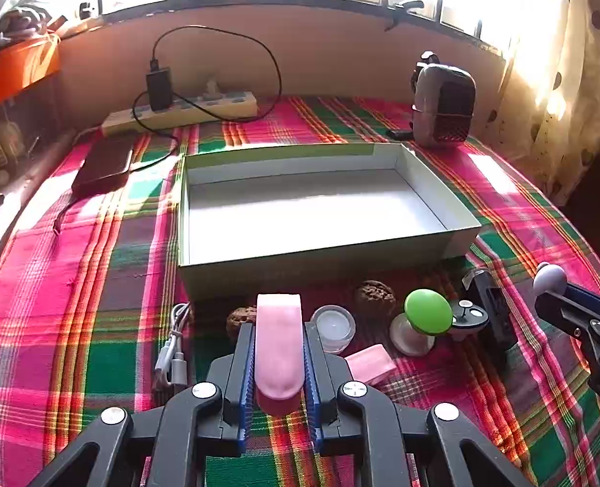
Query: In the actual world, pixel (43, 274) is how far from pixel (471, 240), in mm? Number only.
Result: 379
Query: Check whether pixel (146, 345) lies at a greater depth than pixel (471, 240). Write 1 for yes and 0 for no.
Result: 0
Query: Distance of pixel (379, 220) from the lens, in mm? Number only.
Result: 269
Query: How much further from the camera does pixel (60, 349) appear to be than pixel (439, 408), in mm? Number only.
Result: 82
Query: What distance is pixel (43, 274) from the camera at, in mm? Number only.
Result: 189
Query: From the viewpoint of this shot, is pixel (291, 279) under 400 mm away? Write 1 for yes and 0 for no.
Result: 1
